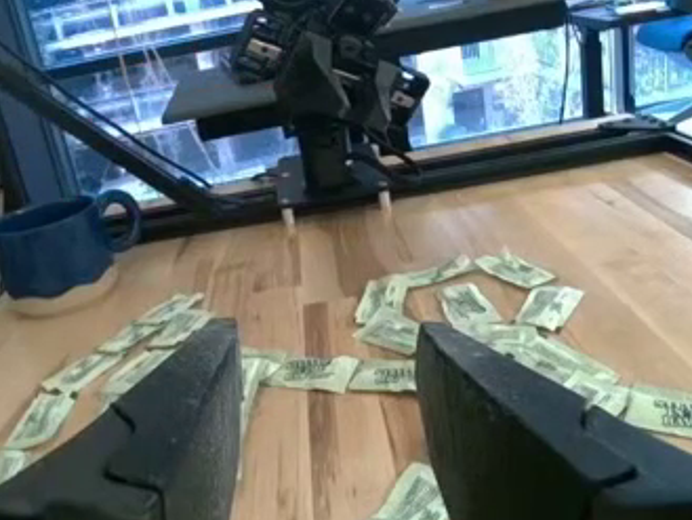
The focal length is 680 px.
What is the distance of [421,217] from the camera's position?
2.305ft

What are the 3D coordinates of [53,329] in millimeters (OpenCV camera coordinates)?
(-259, 62, 586)

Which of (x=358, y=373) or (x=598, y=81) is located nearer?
(x=358, y=373)

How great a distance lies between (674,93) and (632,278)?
10.534 feet

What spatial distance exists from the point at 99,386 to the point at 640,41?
3.206 meters

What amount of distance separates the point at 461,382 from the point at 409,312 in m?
0.437

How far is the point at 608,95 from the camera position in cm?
322.3

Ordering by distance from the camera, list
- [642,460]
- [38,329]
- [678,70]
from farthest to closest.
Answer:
1. [678,70]
2. [38,329]
3. [642,460]

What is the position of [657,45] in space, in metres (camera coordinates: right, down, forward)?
(1.346, -0.940, 3.094)

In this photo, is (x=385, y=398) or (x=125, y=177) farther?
(x=125, y=177)

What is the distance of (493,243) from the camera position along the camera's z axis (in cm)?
62.1

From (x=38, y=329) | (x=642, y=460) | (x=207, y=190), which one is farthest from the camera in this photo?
(x=207, y=190)

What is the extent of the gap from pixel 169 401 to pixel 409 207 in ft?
2.189

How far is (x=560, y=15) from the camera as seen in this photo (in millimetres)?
1218

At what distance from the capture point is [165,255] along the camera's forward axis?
2.339ft

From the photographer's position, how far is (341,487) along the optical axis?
364 mm

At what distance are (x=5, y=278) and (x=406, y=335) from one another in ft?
1.243

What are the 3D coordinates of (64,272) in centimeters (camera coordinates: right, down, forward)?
(-25.8, 1.2, 60.5)

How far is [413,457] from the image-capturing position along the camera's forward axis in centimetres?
37.7

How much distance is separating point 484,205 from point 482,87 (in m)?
2.338

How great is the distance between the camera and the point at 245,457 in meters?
0.396

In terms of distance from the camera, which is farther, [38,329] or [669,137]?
[669,137]

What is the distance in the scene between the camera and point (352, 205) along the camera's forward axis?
0.766 m
